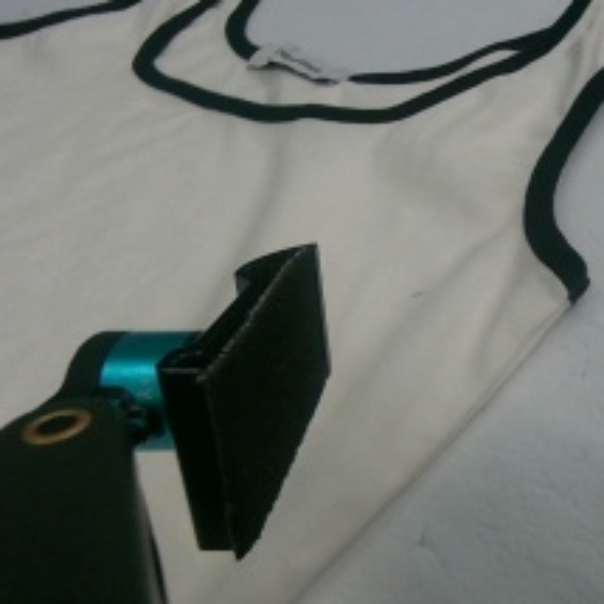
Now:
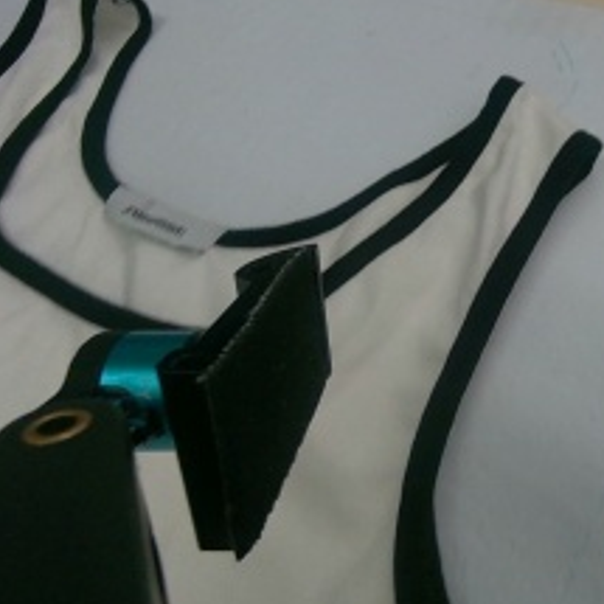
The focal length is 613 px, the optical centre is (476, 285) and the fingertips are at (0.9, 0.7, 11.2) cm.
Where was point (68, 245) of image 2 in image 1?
[218, 81]
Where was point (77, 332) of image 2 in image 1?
[230, 125]
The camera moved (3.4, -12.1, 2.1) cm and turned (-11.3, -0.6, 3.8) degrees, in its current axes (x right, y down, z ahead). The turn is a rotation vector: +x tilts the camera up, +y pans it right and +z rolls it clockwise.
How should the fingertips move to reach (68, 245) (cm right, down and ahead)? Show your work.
Match in image 1: (218, 81)
Lens distortion: small
With the camera's turn undone = (218, 81) rotated by (11.3, 0.6, -3.8) degrees = (185, -44)
Shift in y = -44 - 245 = -289 px
Pixels from centre = -44 - 285 = -329 px
Depth = (focal length * move down - pixels from centre * move ahead) / shift = (613 * (-12.1) - (-329) * 2.1) / (-289) = (-7417.3 - (-690.9)) / (-289) = -6726.4 / (-289) = 23.3 cm
Right of the camera ≈ -15.7 cm
Down from the camera ≈ -1.5 cm
Offset = (right, down, depth) - fingertips = (-15.7, -1.5, 23.3) - (0.9, 0.7, 11.2) = (-16.6, -2.2, 12.1) cm
If I closed now, would that point be between the fingertips? no
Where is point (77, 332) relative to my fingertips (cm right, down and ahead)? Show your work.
Match in image 1: (230, 125)
Lens distortion: small
With the camera's turn undone = (230, 125) rotated by (11.3, 0.6, -3.8) degrees = (205, 6)
Shift in y = 6 - 332 = -326 px
Pixels from centre = 6 - 285 = -279 px
Depth = (focal length * move down - pixels from centre * move ahead) / shift = (613 * (-12.1) - (-279) * 2.1) / (-326) = (-7417.3 - (-585.9)) / (-326) = -6831.4 / (-326) = 21.0 cm
Right of the camera = (x - centre x) * depth / focal length = (77 - 476) * 21.0 / 613 = -13.7 cm
Down from the camera = (y - centre y) * depth / focal length = (332 - 285) * 21.0 / 613 = 1.6 cm
Offset = (right, down, depth) - fingertips = (-13.7, 1.6, 21.0) - (0.9, 0.7, 11.2) = (-14.6, 0.9, 9.8) cm
If I closed now, would that point be between the fingertips? no
